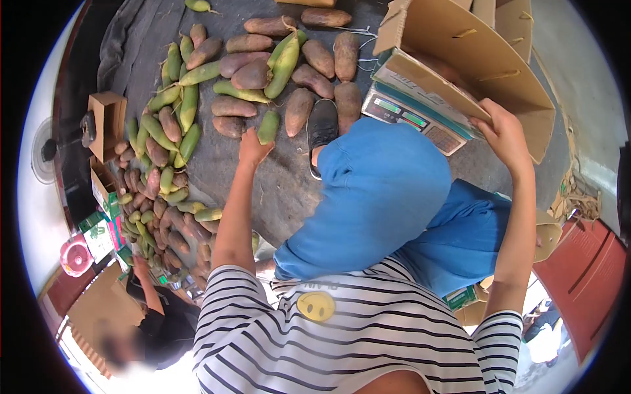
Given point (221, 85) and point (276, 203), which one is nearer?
point (221, 85)

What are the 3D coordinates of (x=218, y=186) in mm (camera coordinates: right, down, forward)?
(-429, -26, 715)

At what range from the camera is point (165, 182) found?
2.108ft

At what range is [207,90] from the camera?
0.581 metres

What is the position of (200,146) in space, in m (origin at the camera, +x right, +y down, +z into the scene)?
(-0.496, -0.178, 0.663)

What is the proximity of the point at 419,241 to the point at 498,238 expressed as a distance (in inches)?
7.41

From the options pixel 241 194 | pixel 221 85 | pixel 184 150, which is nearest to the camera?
pixel 241 194

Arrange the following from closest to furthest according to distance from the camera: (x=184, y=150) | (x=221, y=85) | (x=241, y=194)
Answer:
1. (x=241, y=194)
2. (x=221, y=85)
3. (x=184, y=150)

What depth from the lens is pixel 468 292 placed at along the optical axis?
0.544m

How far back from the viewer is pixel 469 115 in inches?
9.98

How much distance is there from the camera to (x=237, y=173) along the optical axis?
1.327ft

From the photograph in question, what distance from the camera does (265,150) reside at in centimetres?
47.6

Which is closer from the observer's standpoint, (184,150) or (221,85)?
(221,85)

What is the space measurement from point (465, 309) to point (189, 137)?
1.401m

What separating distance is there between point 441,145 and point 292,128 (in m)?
0.461

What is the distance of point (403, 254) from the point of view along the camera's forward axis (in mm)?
415

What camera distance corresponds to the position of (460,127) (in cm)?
45.8

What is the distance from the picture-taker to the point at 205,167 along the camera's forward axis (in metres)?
0.692

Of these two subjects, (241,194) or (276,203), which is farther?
(276,203)

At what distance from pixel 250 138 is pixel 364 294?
1.390 ft

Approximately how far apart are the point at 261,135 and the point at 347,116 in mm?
263

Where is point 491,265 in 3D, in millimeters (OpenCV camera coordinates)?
(313, 139, 269)

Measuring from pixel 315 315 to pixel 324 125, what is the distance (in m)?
0.482
